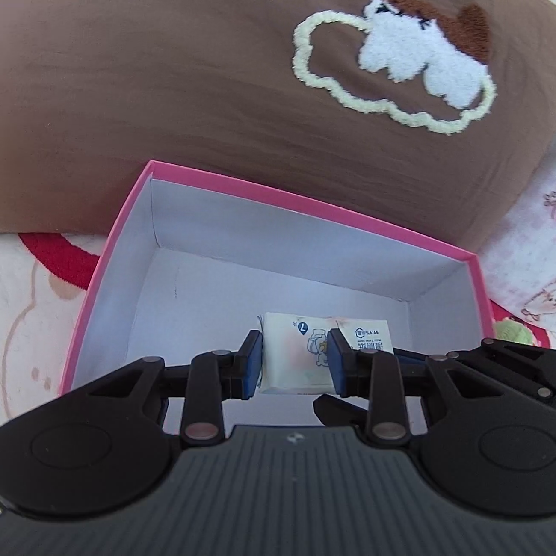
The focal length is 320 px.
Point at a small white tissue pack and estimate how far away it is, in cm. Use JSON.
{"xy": [297, 362], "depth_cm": 14.8}
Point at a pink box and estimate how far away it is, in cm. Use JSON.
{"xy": [291, 201], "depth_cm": 22.2}
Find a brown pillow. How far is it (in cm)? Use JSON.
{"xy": [162, 107], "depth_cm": 18.2}
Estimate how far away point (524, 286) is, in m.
0.36
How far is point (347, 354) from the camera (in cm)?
11.3
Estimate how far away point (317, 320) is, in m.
0.16
